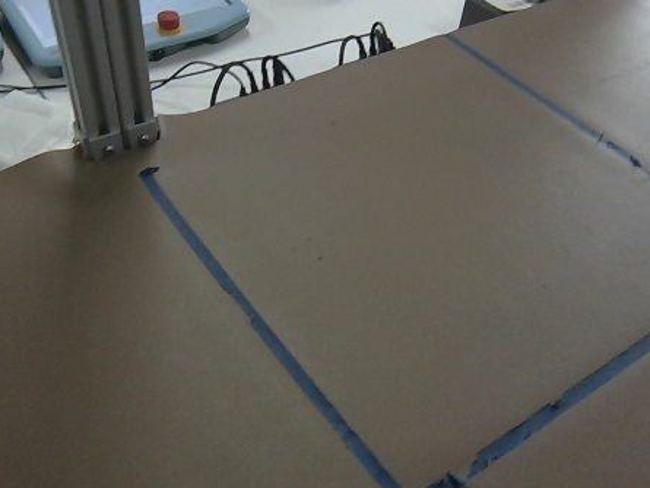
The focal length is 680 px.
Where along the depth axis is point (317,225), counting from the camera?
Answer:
21.5 in or so.
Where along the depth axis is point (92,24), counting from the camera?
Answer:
19.3 in or so.
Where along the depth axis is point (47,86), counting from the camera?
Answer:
31.9 in or so.
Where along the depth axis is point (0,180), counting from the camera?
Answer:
21.6 in or so.
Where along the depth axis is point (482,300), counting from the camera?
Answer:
19.9 in or so.
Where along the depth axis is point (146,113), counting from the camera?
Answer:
22.4 in or so.
